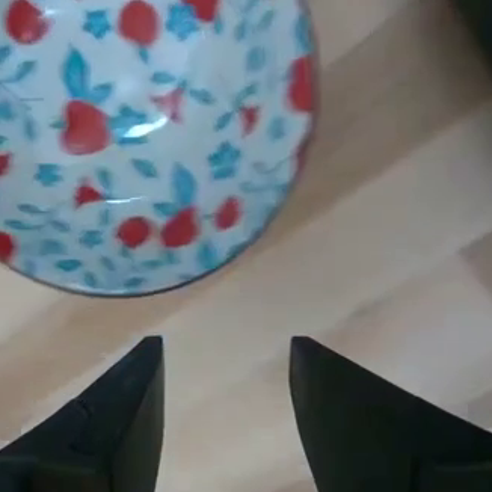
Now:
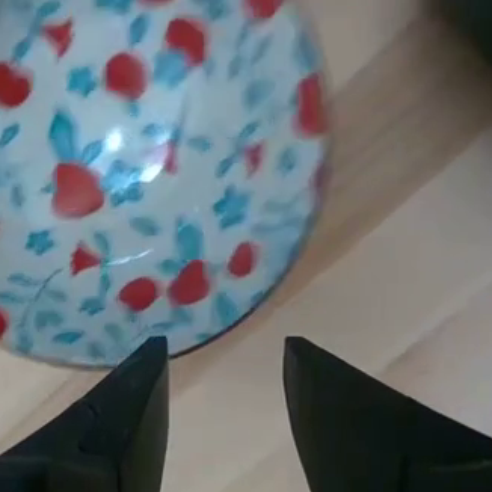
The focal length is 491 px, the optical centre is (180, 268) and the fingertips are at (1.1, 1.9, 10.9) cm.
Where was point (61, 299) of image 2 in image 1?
[63, 230]
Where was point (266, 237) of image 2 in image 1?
[251, 194]
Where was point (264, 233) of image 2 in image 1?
[250, 191]
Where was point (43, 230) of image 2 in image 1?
[51, 163]
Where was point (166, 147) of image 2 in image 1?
[171, 96]
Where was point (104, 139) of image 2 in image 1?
[114, 82]
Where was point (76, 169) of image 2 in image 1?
[85, 108]
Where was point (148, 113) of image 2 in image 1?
[157, 62]
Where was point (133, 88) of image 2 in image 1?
[145, 35]
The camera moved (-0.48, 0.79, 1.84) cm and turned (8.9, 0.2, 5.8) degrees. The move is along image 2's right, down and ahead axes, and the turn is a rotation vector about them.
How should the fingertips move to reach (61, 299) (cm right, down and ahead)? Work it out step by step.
Same point in image 1: (63, 230)
Lens distortion: small
Corrected for the turn = (63, 230) rotated by (-8.9, -0.2, -5.8) degrees = (62, 318)
Shift in y = 318 − 299 = 19 px
Pixels from centre = 318 − 268 = 50 px
Depth = (focal length × move down − pixels from centre × move ahead) / shift = (491 × 0.79 − 50 × 1.84) / 19 = (387.89 − 92) / 19 = 295.89 / 19 = 15.6 cm
Right of the camera = (x − centre x) × depth / focal length = (61 − 180) × 15.6 / 491 = -3.8 cm
Down from the camera = (y − centre y) × depth / focal length = (299 − 268) × 15.6 / 491 = 1.0 cm
From the fingertips = (right, down, depth) − fingertips = (-3.8, 1.0, 15.6) − (1.1, 1.9, 10.9) = (-4.9, -0.9, 4.7) cm
Is that point where the fingertips would close? no
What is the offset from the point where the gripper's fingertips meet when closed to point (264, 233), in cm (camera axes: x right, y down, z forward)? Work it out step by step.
Same point in image 1: (250, 191)
Lens distortion: small
Corrected for the turn = (250, 191) rotated by (-8.9, -0.2, -5.8) degrees = (243, 261)
Shift in y = 261 − 233 = 28 px
Pixels from centre = 261 − 268 = -7 px
Depth = (focal length × move down − pixels from centre × move ahead) / shift = (491 × 0.79 − (-7) × 1.84) / 28 = (387.89 − (-12.88)) / 28 = 400.77 / 28 = 14.3 cm
Right of the camera = (x − centre x) × depth / focal length = (264 − 180) × 14.3 / 491 = 2.4 cm
Down from the camera = (y − centre y) × depth / focal length = (233 − 268) × 14.3 / 491 = -1.0 cm
From the fingertips = (right, down, depth) − fingertips = (2.4, -1.0, 14.3) − (1.1, 1.9, 10.9) = (1.3, -2.9, 3.4) cm
Is that point where the fingertips would close? no
